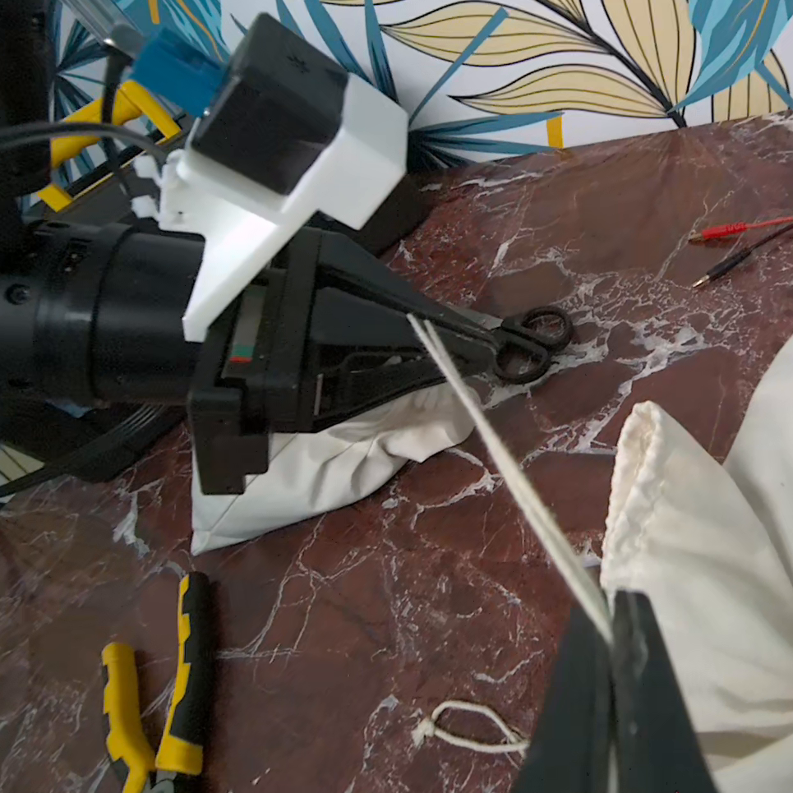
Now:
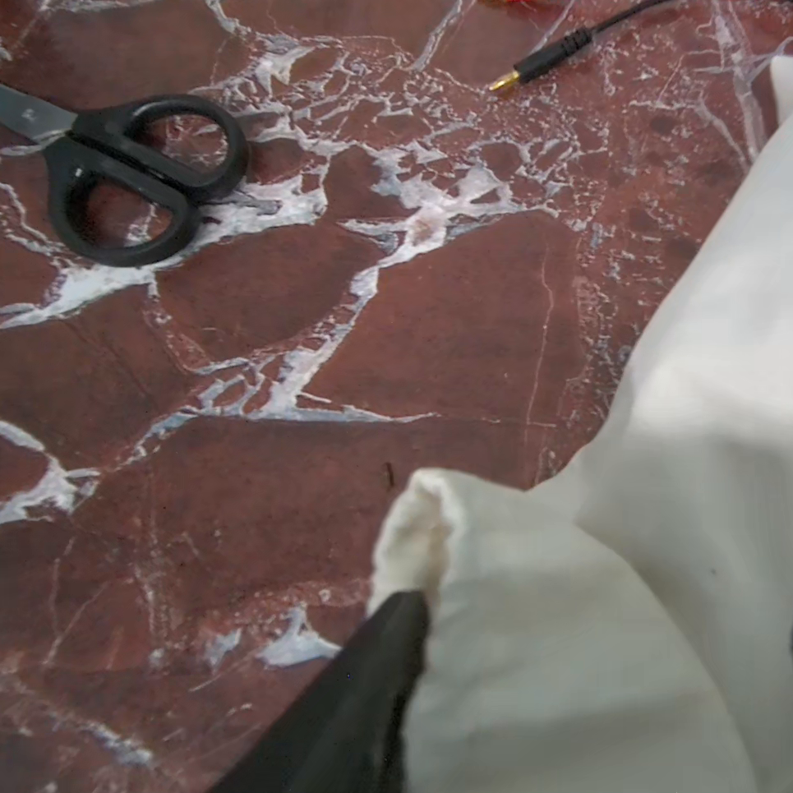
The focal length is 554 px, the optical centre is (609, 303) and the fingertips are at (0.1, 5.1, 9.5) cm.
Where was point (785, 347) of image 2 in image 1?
out of view
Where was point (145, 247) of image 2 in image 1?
[526, 375]
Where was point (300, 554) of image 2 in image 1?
[589, 516]
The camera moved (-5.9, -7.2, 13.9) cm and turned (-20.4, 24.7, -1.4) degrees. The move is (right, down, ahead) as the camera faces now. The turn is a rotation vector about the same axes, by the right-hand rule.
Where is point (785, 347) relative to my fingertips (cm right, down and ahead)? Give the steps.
In image 1: out of view, so can't triangulate
Depth ≈ 11.8 cm
Right of the camera = (x - centre x) · depth / focal length = (785 - 609) · 11.8 / 554 = 3.7 cm
Down from the camera = (y - centre y) · depth / focal length = (347 - 303) · 11.8 / 554 = 0.9 cm
From the fingertips = (right, down, depth) - fingertips = (3.7, 0.9, 11.8) - (0.1, 5.1, 9.5) = (3.6, -4.2, 2.3) cm
If I closed now, would that point be between the fingertips? no
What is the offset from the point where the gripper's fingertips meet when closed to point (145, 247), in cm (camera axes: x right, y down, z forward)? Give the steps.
In image 1: (526, 375)
Lens distortion: small
With the camera's turn undone = (526, 375) rotated by (20.4, -24.7, 1.4) degrees = (239, 160)
Disparity in x = 239 - 145 = 94 px
Pixels from centre = 239 - 609 = -370 px
Depth = (focal length · move right - pixels from centre · move ahead) / disparity = (554 · (-5.9) - (-370) · 13.9) / 94 = (-3268.6 - (-5143)) / 94 = 1874.4 / 94 = 19.9 cm
Right of the camera = (x - centre x) · depth / focal length = (145 - 609) · 19.9 / 554 = -16.7 cm
Down from the camera = (y - centre y) · depth / focal length = (247 - 303) · 19.9 / 554 = -2.0 cm
From the fingertips = (right, down, depth) - fingertips = (-16.7, -2.0, 19.9) - (0.1, 5.1, 9.5) = (-16.8, -7.1, 10.4) cm
If I closed now, would that point be between the fingertips? no
